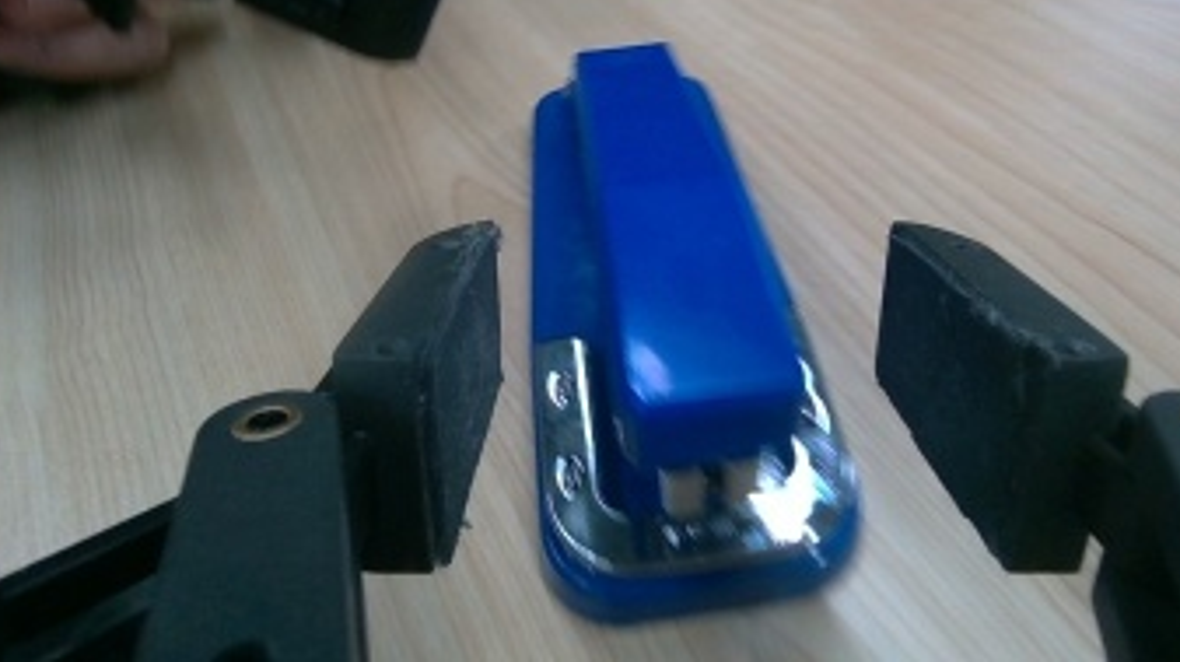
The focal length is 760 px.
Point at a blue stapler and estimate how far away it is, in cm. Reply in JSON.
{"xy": [698, 495], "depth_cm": 12.7}
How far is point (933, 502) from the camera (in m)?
0.141
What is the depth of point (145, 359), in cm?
17.1
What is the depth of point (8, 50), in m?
0.212
